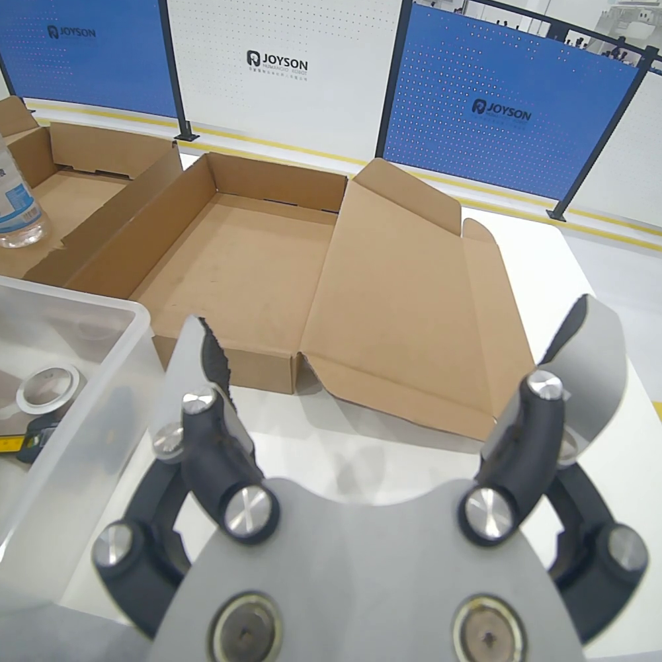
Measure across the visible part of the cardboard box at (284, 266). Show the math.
Physical size ≈ 48.1 cm
Edges: (120, 230), (519, 319)
Size in pixels = √((519 − 120)² + (319 − 230)²) = 409 px
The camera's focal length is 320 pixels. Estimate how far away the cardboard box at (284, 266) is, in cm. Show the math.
Depth = focal length × physical size ÷ size in pixels = 320 × 48.1 ÷ 409 = 37.6 cm
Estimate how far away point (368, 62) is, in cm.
196.6
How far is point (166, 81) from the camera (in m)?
2.158
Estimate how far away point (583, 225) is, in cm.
238.7
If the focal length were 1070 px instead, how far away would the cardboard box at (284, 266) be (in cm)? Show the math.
Depth = focal length × physical size ÷ size in pixels = 1070 × 48.1 ÷ 409 = 125.8 cm
